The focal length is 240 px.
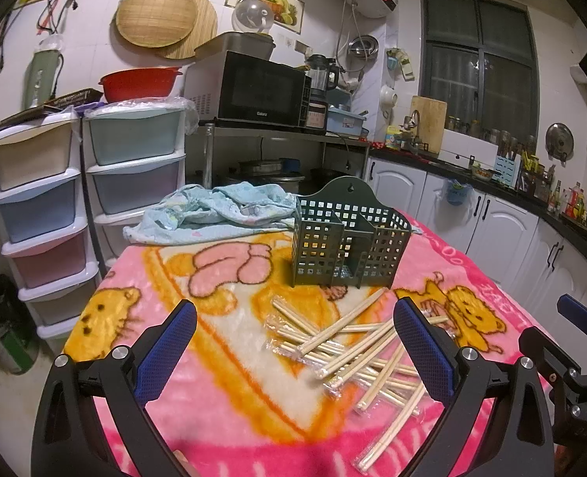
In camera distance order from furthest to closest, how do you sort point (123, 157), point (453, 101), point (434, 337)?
point (453, 101), point (123, 157), point (434, 337)

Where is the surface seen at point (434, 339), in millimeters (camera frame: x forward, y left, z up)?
(73, -53, -38)

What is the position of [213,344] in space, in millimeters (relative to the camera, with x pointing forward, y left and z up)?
(244, 90, -120)

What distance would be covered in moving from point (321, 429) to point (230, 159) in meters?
1.245

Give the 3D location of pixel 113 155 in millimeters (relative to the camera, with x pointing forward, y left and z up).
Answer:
(527, 524, 242)

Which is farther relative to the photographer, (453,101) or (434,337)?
(453,101)

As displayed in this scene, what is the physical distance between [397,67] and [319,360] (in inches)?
89.46

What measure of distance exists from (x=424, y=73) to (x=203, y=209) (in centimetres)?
221.5

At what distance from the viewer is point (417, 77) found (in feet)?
5.044

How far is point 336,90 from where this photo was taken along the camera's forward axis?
132.8cm

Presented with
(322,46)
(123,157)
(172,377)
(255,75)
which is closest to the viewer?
(172,377)

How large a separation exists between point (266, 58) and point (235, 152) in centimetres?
56.4

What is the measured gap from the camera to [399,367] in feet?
0.743

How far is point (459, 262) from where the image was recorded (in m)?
0.498

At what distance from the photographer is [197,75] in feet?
2.411

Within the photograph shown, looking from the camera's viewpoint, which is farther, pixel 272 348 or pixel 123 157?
pixel 123 157

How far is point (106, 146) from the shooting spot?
1.643 feet

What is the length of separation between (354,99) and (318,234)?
1.846 metres

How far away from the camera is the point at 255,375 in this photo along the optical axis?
215 mm

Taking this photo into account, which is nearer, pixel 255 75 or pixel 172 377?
pixel 172 377

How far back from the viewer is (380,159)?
1.489 meters

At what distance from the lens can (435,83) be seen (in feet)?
5.161

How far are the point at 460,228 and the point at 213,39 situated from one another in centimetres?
162.1
